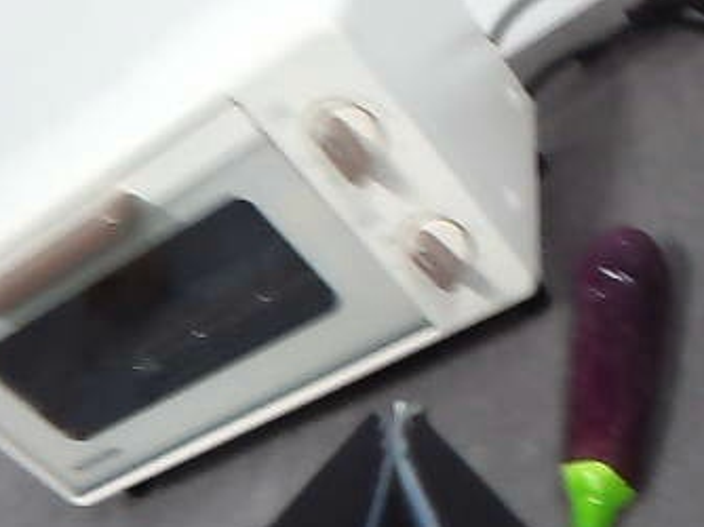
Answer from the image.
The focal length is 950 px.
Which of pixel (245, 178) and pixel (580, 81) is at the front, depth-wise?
Pixel (245, 178).
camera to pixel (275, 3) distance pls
About 51.9 cm.
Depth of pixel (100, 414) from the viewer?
About 60.1 cm.
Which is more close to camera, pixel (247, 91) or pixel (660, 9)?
Pixel (247, 91).
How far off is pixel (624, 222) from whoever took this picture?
About 53.6 cm.
